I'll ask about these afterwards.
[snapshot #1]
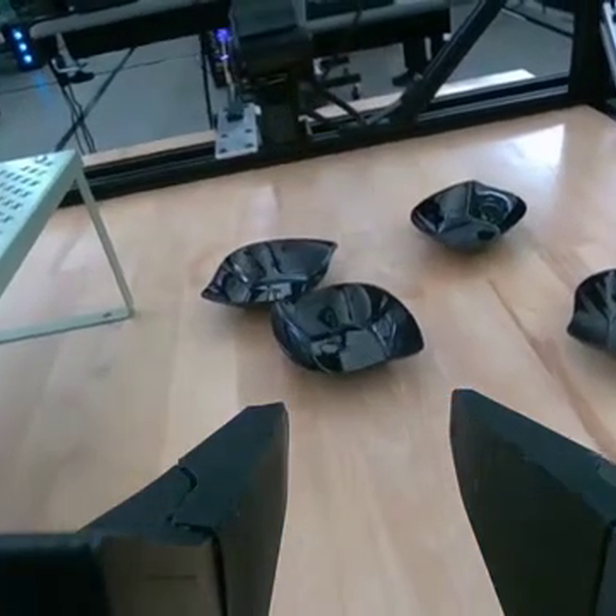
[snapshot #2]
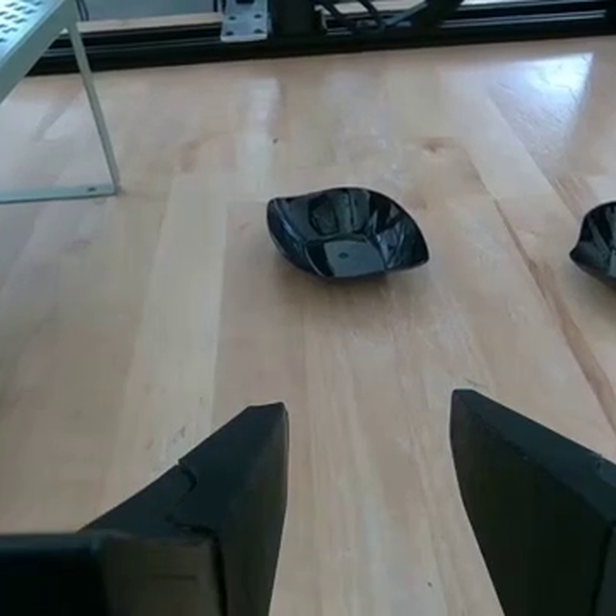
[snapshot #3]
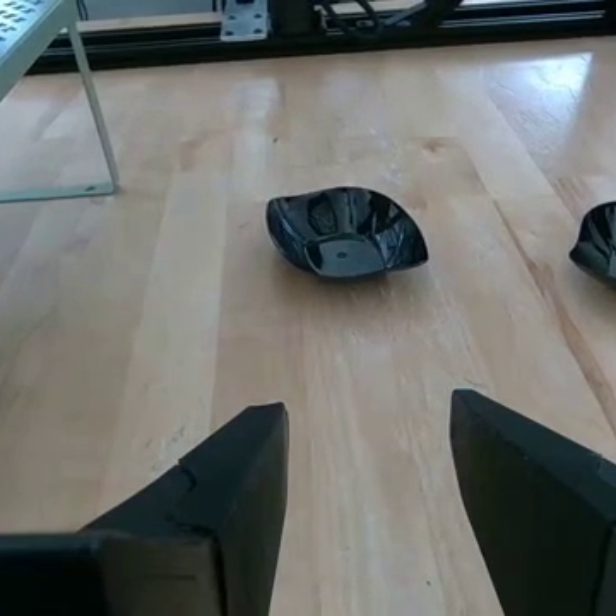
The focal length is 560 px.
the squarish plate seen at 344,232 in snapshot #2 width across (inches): 3.4
